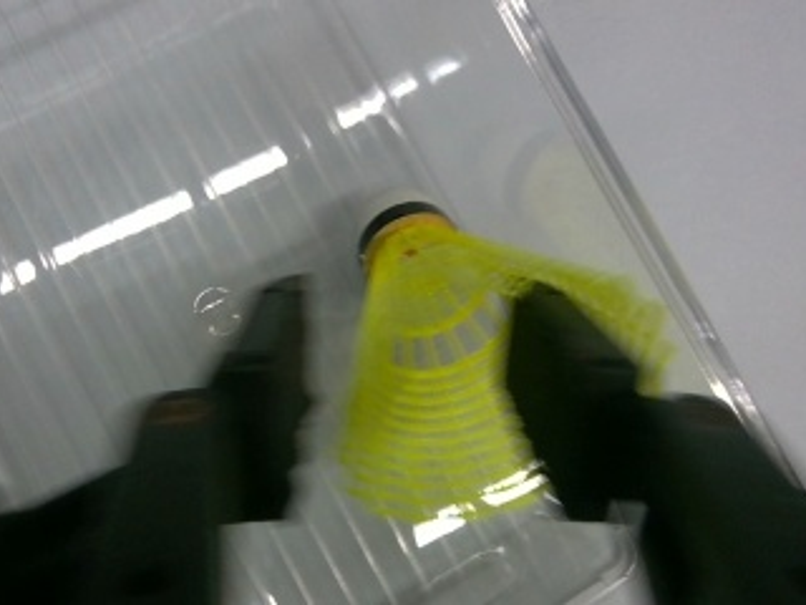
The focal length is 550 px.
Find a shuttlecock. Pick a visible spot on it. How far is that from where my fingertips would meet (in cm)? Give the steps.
Where the fingertips would meet: at (404, 339), depth ~ 11.4 cm
Shuttlecock: at (437, 460), depth ~ 16.1 cm
Ahead = object depth - fingertip depth = 16.1 - 11.4 = 4.7 cm
Right of the fingertips ~ 1.4 cm
Down from the fingertips ~ 3.9 cm
Distance = sqrt(ahead**2 + right**2 + down**2) = sqrt(4.7**2 + 1.4**2 + 3.9**2) = 6.3 cm
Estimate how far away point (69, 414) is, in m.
0.158
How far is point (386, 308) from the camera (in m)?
0.156
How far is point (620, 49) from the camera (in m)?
0.173
